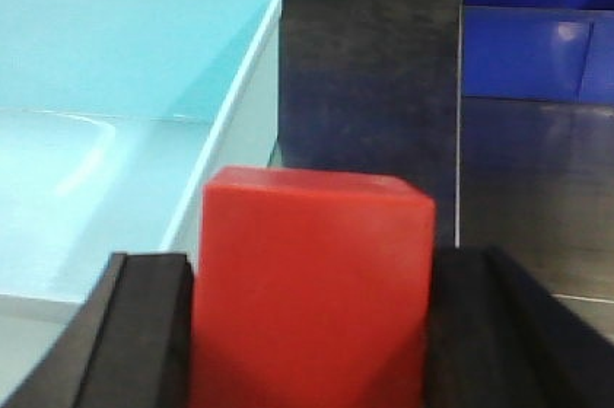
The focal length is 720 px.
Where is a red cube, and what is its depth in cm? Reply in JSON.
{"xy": [317, 258], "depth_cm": 10.1}
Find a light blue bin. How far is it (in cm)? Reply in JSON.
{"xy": [83, 101], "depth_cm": 47.6}
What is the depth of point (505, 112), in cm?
111.1
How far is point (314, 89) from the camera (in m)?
0.498
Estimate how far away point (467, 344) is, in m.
0.091
